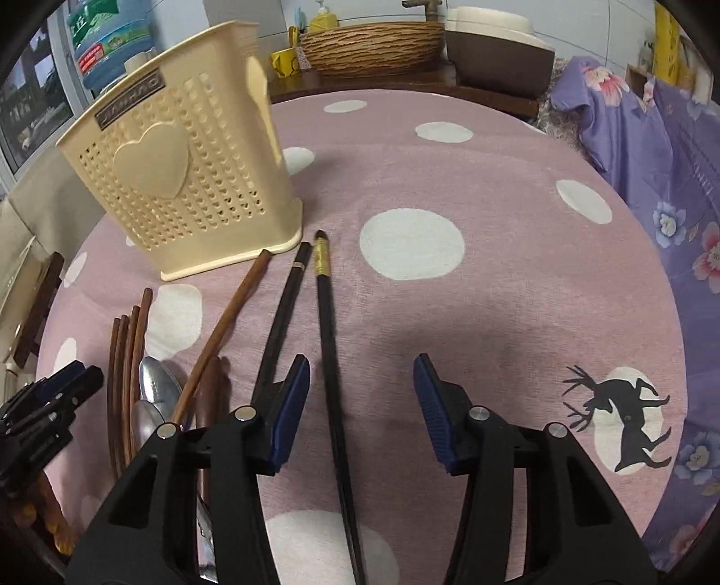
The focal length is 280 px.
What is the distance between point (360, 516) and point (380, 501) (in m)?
0.012

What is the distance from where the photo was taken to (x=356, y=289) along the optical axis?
164 mm

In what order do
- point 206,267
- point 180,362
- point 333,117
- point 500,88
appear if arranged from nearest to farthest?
point 180,362 → point 206,267 → point 333,117 → point 500,88

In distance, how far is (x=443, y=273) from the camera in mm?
163

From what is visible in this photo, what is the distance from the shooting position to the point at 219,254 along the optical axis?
18.7cm

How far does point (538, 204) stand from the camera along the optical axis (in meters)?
0.192

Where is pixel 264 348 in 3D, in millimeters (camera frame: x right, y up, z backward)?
(-54, -33, -148)

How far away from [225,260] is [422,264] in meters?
0.141

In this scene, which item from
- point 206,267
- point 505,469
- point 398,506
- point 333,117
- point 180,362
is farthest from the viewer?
point 333,117

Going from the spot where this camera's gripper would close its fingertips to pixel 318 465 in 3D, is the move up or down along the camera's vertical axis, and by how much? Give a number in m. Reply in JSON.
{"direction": "down", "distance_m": 0.045}

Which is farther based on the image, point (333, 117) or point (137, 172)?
point (333, 117)

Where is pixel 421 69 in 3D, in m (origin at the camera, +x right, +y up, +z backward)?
(0.148, 0.538, -0.501)

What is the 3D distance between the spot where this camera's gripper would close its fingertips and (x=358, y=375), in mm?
8

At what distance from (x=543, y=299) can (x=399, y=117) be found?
303 millimetres

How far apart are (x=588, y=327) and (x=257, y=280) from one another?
0.218 meters

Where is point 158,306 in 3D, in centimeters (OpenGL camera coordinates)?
(-16.2, -1.3, -17.8)

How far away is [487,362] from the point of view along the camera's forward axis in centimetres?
12.8

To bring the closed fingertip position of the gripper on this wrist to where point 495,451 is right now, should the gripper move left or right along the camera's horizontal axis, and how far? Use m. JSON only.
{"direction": "right", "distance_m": 0.032}

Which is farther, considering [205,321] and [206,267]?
[206,267]

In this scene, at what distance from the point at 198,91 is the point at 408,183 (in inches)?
6.95

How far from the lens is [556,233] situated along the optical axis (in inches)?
6.75

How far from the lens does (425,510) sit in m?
0.092

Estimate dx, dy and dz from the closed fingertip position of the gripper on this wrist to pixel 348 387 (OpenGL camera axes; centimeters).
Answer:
(-0.7, -1.1, -0.2)

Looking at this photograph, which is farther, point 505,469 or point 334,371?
point 334,371

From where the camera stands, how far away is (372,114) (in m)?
0.334

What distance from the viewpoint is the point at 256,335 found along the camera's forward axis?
15.4 cm
